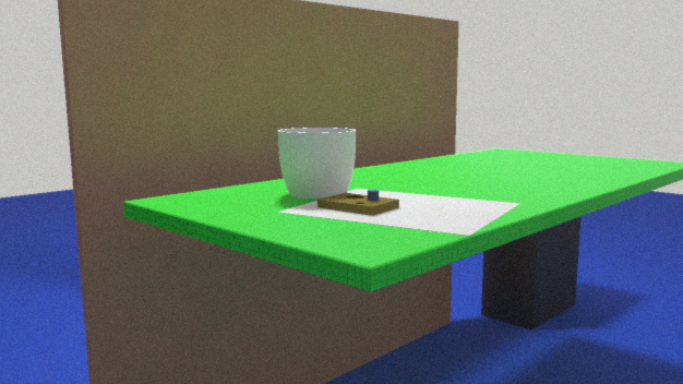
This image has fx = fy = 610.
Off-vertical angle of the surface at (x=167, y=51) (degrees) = 0
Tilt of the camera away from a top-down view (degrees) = 80
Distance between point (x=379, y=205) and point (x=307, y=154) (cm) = 18
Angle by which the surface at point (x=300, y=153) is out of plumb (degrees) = 3
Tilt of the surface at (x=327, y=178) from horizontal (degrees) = 78
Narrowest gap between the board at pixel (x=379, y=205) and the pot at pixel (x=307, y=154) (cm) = 3
